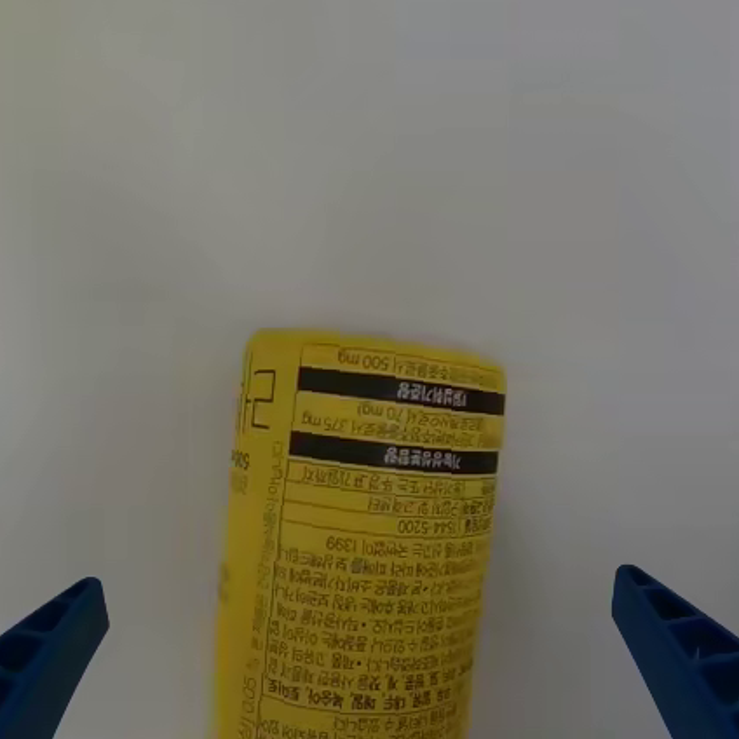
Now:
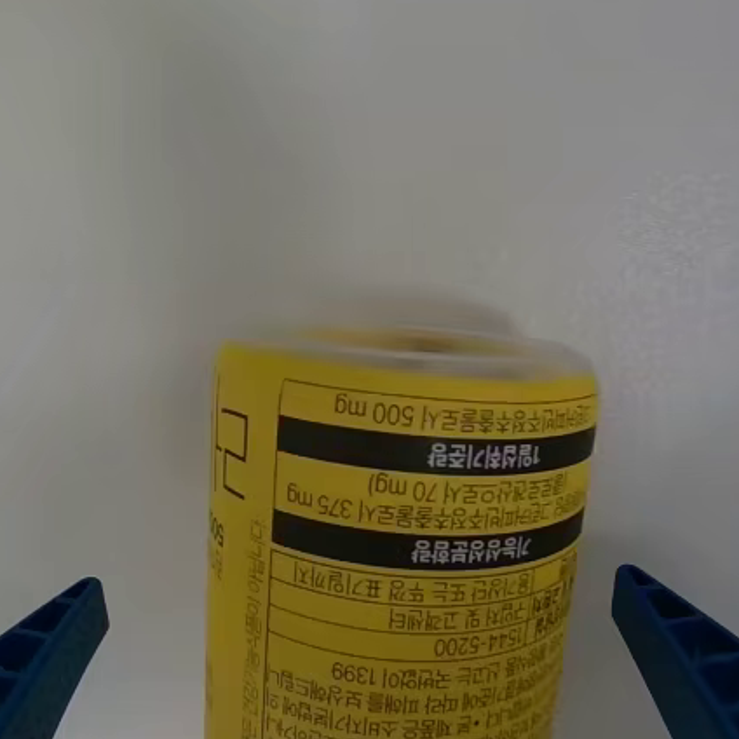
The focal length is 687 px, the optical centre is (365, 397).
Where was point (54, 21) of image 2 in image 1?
[125, 125]
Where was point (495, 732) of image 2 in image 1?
[438, 600]
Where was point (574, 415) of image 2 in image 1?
[489, 380]
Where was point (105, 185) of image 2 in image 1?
[151, 240]
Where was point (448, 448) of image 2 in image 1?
[410, 386]
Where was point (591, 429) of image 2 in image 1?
[501, 396]
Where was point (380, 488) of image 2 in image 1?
[366, 411]
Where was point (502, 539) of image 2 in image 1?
[443, 453]
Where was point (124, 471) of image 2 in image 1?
[144, 458]
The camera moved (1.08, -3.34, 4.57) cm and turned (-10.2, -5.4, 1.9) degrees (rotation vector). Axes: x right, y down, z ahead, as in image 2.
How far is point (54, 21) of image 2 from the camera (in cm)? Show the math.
Same point in image 1: (125, 125)
Lens distortion: small
Without the rotation = (125, 125) rotated by (10.2, 5.4, -1.9) degrees = (166, -10)
Shift in x = 166 - 54 = 112 px
Pixels from centre = 166 - 365 = -199 px
Depth = (focal length * move right - pixels from centre * move ahead) / shift = (687 * 1.08 - (-199) * 4.57) / 112 = (741.96 - (-909.43)) / 112 = 1651.39 / 112 = 14.7 cm
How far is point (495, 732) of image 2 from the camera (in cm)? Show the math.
Same point in image 1: (438, 600)
Lens distortion: small
Without the rotation = (438, 600) rotated by (10.2, 5.4, -1.9) degrees = (505, 471)
Shift in y = 471 - 732 = -261 px
Pixels from centre = 471 - 397 = 74 px
Depth = (focal length * move down - pixels from centre * move ahead) / shift = (687 * (-3.34) - 74 * 4.57) / (-261) = (-2294.58 - 338.18) / (-261) = -2632.76 / (-261) = 10.1 cm
